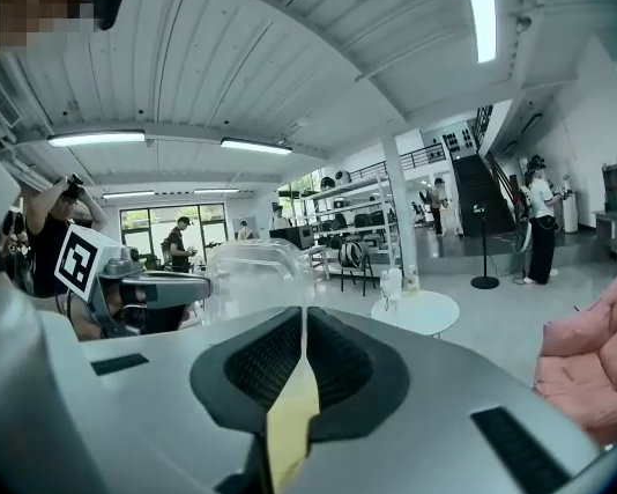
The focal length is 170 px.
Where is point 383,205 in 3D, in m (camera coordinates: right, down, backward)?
(1.173, -0.631, -2.574)

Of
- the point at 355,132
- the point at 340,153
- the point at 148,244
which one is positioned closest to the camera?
the point at 355,132

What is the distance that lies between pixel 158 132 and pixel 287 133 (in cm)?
201.5

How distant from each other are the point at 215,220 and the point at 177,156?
97.65 inches

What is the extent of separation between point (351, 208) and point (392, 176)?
3.056 ft

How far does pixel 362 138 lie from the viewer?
2.987 meters

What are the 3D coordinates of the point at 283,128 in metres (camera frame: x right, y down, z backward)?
(-0.421, -1.989, -2.550)

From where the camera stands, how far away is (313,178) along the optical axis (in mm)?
4959

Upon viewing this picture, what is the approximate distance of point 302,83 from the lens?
60.59 inches

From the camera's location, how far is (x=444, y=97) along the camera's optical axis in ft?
5.702

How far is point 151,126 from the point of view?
150.9 centimetres

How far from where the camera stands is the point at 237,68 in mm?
1145

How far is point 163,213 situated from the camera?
456.0 cm

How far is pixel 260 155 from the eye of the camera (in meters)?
3.458

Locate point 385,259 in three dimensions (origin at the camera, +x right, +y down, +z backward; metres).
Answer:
(1.534, 0.278, -3.382)

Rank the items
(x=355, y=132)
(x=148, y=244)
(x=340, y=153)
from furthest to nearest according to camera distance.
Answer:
(x=148, y=244), (x=340, y=153), (x=355, y=132)

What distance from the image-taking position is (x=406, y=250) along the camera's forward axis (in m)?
2.893

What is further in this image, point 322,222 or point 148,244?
point 148,244

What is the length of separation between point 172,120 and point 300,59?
6.149ft

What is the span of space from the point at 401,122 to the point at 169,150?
4.209 meters

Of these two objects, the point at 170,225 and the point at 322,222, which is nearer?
the point at 322,222

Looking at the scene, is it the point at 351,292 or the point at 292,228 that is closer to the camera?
the point at 351,292

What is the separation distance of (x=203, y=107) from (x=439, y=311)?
3005 mm
